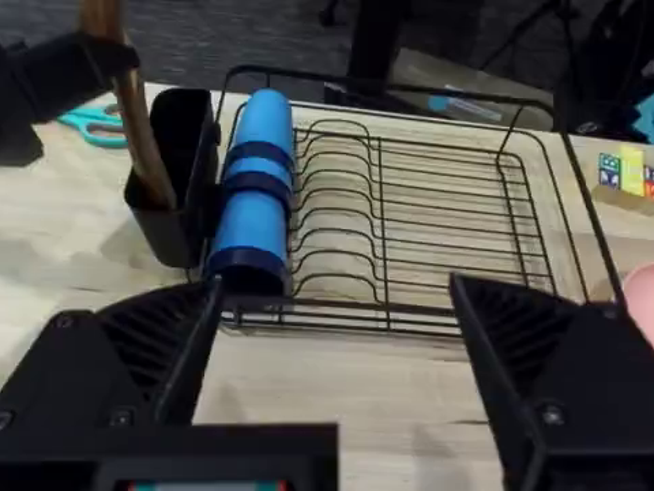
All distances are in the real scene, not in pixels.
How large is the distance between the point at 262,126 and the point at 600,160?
0.46 meters

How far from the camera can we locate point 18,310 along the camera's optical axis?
1.590 feet

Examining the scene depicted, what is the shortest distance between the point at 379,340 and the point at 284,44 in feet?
6.71

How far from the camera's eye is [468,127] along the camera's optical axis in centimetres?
70.6

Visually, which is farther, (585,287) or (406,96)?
(406,96)

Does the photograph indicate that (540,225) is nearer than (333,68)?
Yes

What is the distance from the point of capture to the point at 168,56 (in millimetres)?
2105

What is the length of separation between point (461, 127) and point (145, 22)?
196.5 cm

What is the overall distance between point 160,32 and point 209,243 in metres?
2.00

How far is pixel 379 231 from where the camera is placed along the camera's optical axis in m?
0.59

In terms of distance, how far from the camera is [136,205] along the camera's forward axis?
43.7cm

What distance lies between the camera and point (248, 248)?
44.1 cm

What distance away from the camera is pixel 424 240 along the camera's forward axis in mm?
589

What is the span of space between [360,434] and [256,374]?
0.366 feet

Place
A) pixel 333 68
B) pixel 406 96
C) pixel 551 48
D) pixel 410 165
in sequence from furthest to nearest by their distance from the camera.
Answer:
pixel 551 48
pixel 333 68
pixel 406 96
pixel 410 165

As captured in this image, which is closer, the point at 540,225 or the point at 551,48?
the point at 540,225

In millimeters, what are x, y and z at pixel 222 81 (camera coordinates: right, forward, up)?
(-437, 2082, 690)

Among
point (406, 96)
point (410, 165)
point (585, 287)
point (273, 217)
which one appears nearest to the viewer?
point (273, 217)

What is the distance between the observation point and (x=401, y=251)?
1.891ft

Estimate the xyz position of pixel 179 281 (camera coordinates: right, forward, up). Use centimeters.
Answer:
(-15.4, 52.1, -3.8)

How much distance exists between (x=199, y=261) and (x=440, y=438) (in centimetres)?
29.1

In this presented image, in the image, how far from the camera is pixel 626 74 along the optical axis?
7.123 feet

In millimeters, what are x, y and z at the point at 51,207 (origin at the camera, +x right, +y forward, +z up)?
(-304, 551, 42)
